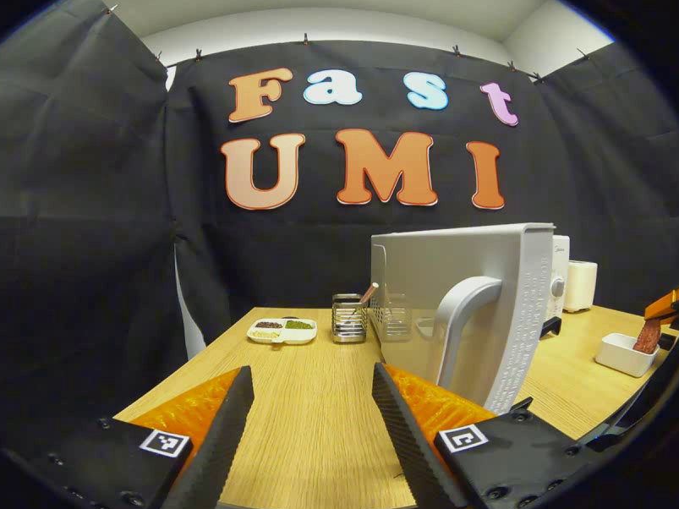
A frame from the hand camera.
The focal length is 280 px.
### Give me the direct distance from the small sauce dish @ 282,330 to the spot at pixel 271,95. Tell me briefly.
99.6 centimeters or so.

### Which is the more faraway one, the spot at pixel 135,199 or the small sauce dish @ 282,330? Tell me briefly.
I think the spot at pixel 135,199.

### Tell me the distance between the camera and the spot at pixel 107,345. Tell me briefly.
53.6 centimeters, roughly.

